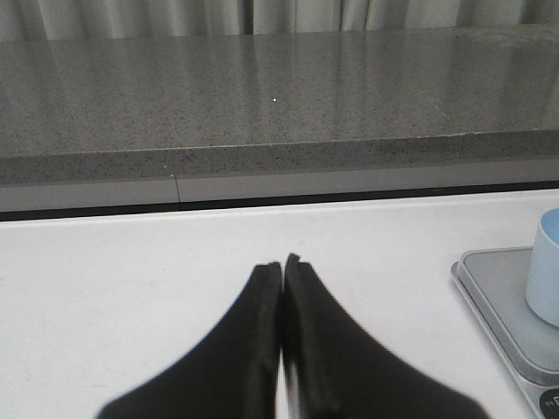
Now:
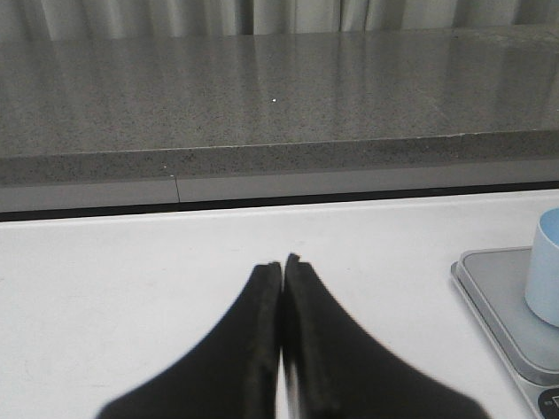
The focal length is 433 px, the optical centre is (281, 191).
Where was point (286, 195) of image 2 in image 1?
[286, 195]
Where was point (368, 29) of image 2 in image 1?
[369, 29]
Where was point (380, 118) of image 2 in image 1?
[380, 117]
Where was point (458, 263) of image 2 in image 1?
[459, 263]
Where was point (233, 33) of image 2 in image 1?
[233, 32]
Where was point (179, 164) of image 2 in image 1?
[179, 163]
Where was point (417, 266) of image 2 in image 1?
[418, 266]
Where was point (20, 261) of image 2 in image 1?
[20, 261]
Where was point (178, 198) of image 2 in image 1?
[178, 198]
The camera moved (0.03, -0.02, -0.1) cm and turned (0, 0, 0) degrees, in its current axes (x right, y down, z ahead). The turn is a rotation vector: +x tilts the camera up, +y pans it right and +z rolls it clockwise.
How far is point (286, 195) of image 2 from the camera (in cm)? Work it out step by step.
Same point in image 1: (286, 195)
Lens distortion: small
Without the rotation = (286, 195) rotated by (0, 0, 0) degrees = (286, 195)
Shift in x = 286 - 286 = 0 px, too small to triangulate
Depth by eye ~ 60.5 cm
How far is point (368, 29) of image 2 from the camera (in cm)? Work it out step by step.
Same point in image 1: (369, 29)
Lens distortion: small
Without the rotation = (369, 29) rotated by (0, 0, 0) degrees = (369, 29)
Shift in x = 369 - 368 = 1 px, too small to triangulate
Depth by eye ~ 112.7 cm
